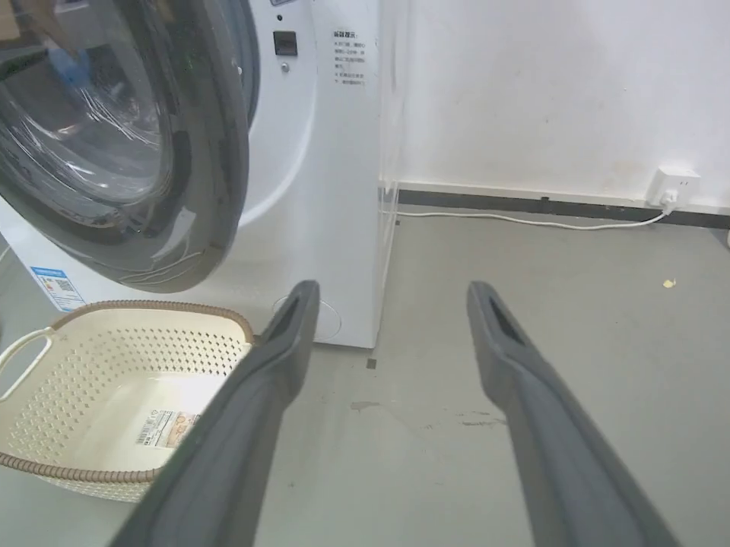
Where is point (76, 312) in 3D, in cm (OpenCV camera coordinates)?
(-41.5, 5.6, 54.1)

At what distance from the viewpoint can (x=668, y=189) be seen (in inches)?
34.66

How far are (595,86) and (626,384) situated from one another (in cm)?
64.0

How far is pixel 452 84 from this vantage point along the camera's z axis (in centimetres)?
83.5

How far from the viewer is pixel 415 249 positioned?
0.901 metres

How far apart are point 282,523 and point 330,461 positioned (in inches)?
3.76

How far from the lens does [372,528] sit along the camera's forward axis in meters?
0.466

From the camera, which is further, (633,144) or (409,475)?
(633,144)

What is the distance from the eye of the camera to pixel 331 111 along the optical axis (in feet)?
1.271

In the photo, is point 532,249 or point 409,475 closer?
point 409,475

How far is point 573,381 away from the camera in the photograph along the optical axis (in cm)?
61.6

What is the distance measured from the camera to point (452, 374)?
63.6cm

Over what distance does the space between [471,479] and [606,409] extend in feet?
0.847

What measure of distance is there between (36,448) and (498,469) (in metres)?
0.621

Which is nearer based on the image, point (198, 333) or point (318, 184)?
point (318, 184)

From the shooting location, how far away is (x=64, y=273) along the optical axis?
634 millimetres

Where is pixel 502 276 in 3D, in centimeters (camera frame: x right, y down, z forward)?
(30.8, 0.6, 82.0)
